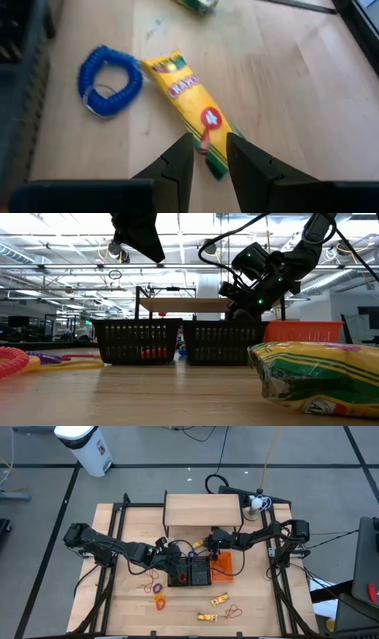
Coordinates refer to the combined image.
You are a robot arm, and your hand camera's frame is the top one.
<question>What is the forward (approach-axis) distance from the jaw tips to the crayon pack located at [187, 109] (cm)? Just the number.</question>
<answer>2.0</answer>
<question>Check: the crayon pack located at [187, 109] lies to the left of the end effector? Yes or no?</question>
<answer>Yes</answer>
